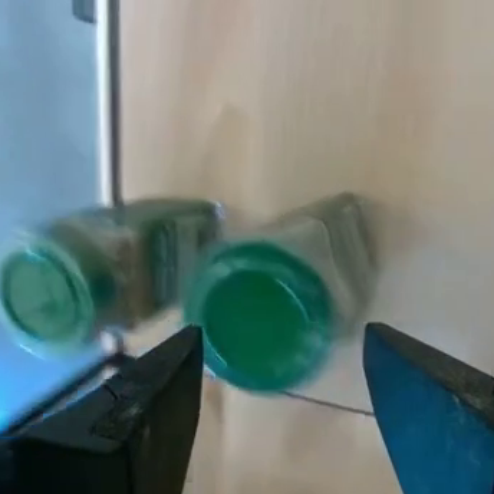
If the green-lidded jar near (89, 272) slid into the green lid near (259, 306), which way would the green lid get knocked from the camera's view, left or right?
right
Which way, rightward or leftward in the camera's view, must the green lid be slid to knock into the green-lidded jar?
leftward
